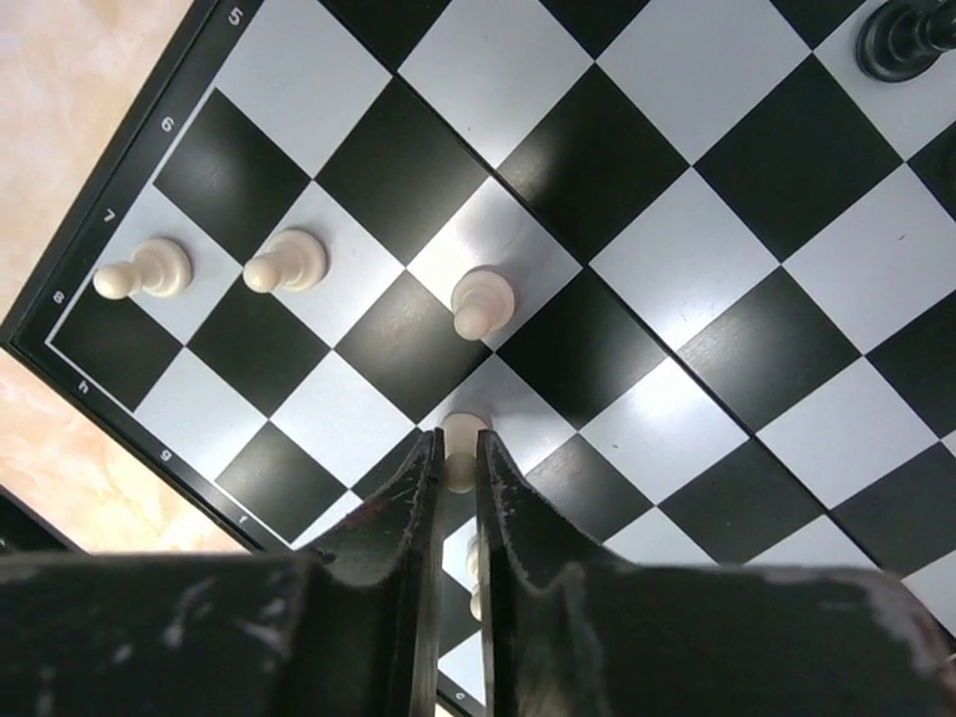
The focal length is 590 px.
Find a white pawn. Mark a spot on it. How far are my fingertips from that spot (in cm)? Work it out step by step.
Where the fingertips would meet: at (463, 443), depth ≈ 14.9 cm
White pawn: at (157, 269), depth ≈ 15.1 cm
Forward = object depth − fingertip depth = 15.1 − 14.9 = 0.2 cm
Right of the fingertips ≈ -8.0 cm
Down from the fingertips ≈ -4.5 cm
Straight-line distance = √(forward² + right² + down²) = √(0.2² + (-8.0)² + (-4.5)²) = 9.2 cm
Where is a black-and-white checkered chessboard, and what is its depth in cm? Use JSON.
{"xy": [711, 209], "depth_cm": 13.4}
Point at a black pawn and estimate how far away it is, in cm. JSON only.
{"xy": [907, 33], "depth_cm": 11.0}
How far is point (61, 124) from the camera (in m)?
0.166
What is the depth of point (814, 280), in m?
0.137
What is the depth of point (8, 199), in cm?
17.7
